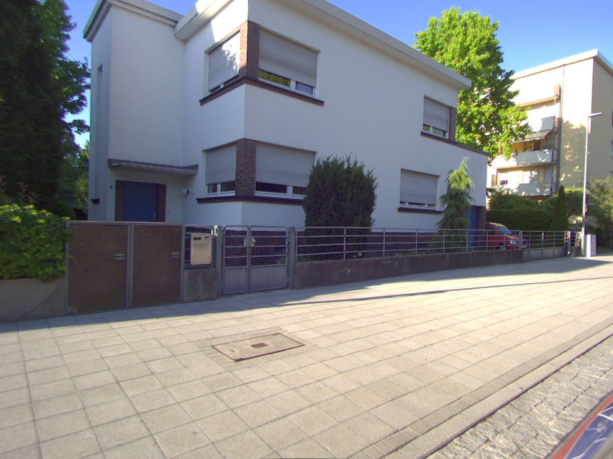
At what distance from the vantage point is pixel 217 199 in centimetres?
1132

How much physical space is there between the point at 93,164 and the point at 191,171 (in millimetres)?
3905

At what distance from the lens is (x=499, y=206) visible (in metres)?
27.4

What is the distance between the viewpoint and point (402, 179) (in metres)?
14.9

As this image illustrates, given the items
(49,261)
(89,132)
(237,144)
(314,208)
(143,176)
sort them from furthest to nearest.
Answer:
1. (89,132)
2. (143,176)
3. (237,144)
4. (314,208)
5. (49,261)

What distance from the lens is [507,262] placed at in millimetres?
13593

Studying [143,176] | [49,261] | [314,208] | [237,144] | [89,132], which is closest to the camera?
[49,261]

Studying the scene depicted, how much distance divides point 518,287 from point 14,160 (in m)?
11.2

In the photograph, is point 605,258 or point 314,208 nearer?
point 314,208

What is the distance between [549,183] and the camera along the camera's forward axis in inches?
1298

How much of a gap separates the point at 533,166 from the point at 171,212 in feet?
112

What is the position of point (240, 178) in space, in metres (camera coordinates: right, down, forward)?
(-1.81, -1.34, 10.31)

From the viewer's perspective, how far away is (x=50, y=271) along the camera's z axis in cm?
489

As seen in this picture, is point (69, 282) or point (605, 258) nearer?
point (69, 282)

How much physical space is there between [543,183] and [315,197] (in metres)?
31.6

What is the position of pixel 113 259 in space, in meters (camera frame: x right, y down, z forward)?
(-2.75, 0.40, 5.42)

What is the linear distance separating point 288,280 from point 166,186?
295 inches

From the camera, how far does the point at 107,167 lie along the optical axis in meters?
11.9

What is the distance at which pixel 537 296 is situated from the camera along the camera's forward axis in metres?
7.99

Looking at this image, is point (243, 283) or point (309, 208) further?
point (309, 208)

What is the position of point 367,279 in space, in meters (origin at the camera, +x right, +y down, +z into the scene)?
(1.40, 1.11, 8.74)

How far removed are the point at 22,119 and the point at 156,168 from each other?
13.1 ft

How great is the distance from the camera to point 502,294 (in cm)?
789
